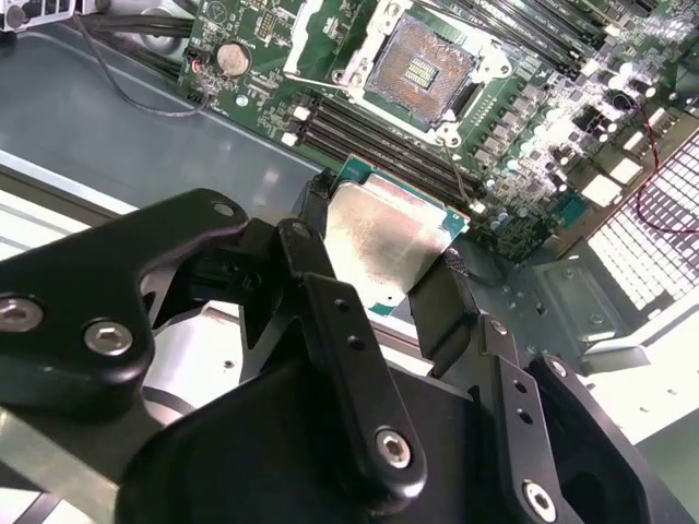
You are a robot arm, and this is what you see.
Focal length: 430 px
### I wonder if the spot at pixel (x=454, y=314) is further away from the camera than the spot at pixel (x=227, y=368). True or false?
false

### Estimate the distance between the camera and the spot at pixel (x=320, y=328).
The distance from the camera to the spot at pixel (x=320, y=328) comes out to 8 cm.

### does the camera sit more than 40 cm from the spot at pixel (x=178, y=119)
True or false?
false

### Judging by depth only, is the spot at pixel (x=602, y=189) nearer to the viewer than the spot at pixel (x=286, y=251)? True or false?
false

